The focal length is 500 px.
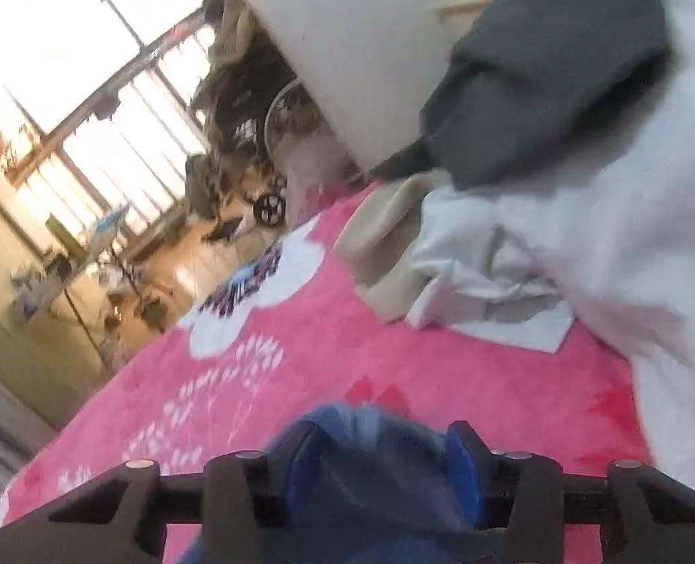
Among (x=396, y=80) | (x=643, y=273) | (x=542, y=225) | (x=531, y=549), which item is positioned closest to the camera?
(x=531, y=549)

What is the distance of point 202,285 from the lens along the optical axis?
7.200 feet

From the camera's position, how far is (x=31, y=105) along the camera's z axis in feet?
8.63

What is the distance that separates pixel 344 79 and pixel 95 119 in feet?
7.03

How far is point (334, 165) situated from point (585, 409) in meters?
1.57

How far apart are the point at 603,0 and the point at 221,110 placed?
1844 mm

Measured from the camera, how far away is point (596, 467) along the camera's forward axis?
0.21 meters

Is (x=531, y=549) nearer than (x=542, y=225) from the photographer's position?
Yes

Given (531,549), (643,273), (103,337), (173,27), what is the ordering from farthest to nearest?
1. (173,27)
2. (103,337)
3. (643,273)
4. (531,549)

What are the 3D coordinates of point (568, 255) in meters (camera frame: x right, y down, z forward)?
(0.115, -0.015, 0.242)

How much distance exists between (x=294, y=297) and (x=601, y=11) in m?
0.38

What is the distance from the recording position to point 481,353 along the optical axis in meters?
0.31

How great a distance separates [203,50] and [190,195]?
1266mm

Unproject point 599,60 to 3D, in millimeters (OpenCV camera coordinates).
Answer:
(112, -104, 190)

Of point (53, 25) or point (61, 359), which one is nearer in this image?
point (61, 359)

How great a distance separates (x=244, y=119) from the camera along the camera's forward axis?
1.88 m

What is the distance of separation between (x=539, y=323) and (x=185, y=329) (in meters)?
0.43

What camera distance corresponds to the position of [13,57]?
245.9 centimetres

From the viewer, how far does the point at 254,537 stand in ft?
0.22

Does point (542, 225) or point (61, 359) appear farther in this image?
point (61, 359)

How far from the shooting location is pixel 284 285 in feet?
1.72

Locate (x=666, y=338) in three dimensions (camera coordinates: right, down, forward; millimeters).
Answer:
(153, 25, 202)

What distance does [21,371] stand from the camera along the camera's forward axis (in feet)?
5.29
